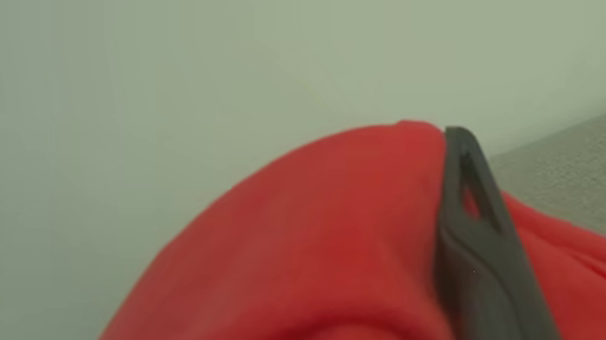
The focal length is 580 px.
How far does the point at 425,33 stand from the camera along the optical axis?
0.376 meters

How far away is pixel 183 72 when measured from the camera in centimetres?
36.2

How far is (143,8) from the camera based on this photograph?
341mm

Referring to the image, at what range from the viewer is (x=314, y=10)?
1.170ft

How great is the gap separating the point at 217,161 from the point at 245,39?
0.268ft

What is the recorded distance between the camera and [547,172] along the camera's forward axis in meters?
0.330

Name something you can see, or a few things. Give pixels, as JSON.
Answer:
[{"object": "jersey", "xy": [293, 320]}]

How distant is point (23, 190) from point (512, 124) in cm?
31.7

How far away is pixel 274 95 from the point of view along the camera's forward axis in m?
0.379

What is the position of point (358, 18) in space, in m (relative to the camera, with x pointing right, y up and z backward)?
(0.034, 0.095, -0.364)

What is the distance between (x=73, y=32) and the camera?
1.121ft

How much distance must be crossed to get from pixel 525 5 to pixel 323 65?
0.484 ft

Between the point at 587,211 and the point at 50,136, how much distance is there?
29.8cm

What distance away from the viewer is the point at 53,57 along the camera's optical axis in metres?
0.346

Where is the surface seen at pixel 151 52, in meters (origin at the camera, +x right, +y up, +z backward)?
(-0.081, 0.067, -0.353)
